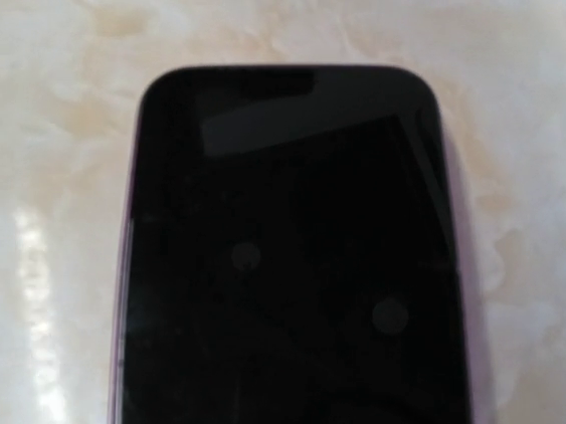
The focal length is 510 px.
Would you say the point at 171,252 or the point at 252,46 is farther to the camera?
the point at 252,46

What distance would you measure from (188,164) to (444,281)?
2.32 inches

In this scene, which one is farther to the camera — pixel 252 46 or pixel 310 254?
pixel 252 46

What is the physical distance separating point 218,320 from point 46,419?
5.6cm

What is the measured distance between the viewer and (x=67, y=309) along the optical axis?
0.401ft

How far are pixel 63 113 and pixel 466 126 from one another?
0.388 ft

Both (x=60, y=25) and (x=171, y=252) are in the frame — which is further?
(x=60, y=25)

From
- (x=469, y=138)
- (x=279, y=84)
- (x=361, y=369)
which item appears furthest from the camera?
(x=469, y=138)

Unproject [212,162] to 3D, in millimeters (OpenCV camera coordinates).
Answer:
(-15, -11, 109)

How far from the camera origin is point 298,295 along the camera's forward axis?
9.9cm

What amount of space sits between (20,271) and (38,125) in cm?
4.4

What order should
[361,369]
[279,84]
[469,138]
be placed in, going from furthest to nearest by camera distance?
[469,138]
[279,84]
[361,369]

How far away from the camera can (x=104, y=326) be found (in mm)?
121

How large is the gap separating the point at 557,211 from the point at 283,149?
85 millimetres

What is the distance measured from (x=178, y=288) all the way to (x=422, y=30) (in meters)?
0.11

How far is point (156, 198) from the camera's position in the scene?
10.6 centimetres

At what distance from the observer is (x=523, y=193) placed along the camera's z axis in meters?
0.14

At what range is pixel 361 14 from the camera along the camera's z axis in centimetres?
15.8

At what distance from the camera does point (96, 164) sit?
13.7 centimetres

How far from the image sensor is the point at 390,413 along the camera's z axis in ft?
0.30

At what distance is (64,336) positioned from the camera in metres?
0.12

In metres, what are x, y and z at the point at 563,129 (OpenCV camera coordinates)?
(0.087, -0.026, 0.147)

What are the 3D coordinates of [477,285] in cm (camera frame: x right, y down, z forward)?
(5.1, 1.9, 12.9)
